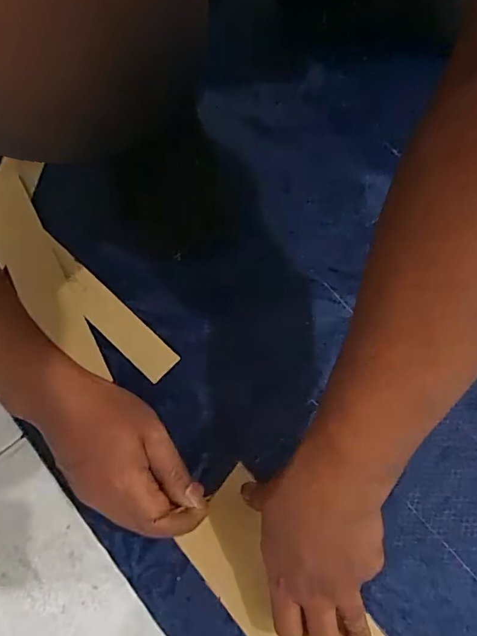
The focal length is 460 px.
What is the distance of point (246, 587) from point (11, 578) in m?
0.188

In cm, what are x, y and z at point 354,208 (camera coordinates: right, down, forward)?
(11.4, -10.3, 46.1)

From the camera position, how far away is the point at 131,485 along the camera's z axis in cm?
27.9

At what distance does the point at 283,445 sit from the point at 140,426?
0.127m

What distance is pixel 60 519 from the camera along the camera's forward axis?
0.363m

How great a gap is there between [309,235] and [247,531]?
284 millimetres

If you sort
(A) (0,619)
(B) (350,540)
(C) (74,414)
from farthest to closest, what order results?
1. (A) (0,619)
2. (C) (74,414)
3. (B) (350,540)

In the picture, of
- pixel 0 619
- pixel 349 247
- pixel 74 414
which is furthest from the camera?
pixel 349 247

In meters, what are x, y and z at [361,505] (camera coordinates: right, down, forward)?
(0.066, 0.100, 0.226)

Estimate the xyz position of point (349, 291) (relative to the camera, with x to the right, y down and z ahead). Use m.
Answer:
(0.104, -0.022, 0.425)

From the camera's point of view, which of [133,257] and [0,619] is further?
[133,257]

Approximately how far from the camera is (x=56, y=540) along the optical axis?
13.98 inches

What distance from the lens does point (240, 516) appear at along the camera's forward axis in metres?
0.351

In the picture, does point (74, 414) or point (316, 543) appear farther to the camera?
point (74, 414)

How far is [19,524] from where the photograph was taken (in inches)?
14.31

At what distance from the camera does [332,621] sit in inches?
10.58

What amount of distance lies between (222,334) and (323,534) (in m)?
0.226

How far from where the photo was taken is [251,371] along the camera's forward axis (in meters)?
0.413

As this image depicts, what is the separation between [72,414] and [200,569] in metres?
0.161

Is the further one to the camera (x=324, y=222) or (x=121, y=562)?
(x=324, y=222)

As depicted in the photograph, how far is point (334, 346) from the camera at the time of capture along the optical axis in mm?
405

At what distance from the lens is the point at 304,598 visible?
0.265 metres

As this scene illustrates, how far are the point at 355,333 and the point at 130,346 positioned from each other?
0.252 metres
